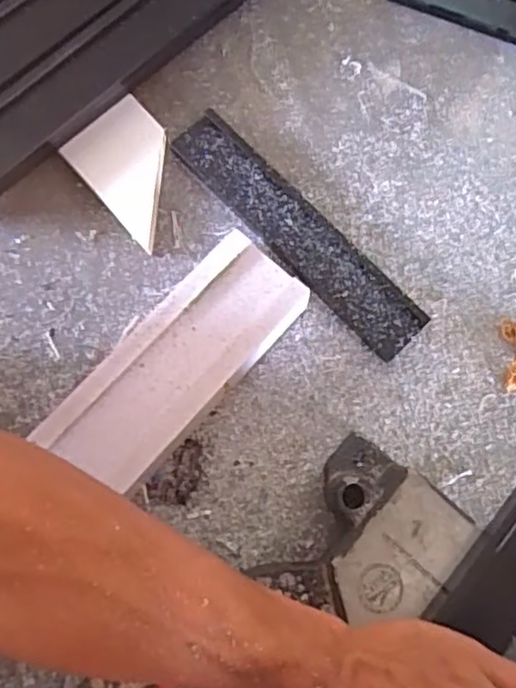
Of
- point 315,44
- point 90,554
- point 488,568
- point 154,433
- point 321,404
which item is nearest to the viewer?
point 90,554

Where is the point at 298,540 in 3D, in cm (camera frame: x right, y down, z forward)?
(3.1, 13.9, 47.4)

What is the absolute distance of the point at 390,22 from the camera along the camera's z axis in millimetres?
545

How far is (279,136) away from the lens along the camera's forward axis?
534 millimetres

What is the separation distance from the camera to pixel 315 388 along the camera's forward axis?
49.6 cm

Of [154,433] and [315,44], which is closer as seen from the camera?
[154,433]

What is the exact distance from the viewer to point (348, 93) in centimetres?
54.0

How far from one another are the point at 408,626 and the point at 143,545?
6.29 inches

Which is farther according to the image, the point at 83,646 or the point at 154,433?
the point at 154,433

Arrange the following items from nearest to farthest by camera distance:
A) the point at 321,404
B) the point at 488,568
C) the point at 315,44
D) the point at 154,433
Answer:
the point at 488,568
the point at 154,433
the point at 321,404
the point at 315,44

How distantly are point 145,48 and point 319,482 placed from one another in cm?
35.4

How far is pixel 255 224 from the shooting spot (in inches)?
20.03

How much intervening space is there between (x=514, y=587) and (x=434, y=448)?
0.120 m

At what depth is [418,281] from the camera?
509 millimetres

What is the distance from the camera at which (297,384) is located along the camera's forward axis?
49.7cm

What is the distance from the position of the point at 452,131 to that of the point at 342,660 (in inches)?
16.01

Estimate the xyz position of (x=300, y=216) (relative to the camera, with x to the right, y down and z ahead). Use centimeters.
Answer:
(3.4, -10.2, 50.2)

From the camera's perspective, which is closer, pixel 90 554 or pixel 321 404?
pixel 90 554

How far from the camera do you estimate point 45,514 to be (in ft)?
0.912

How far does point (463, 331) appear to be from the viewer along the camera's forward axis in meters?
0.502

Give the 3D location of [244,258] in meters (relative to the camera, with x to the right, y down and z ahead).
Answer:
(-0.009, -0.064, 0.476)

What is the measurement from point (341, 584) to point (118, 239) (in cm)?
30.4

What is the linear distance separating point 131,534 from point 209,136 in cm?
33.2
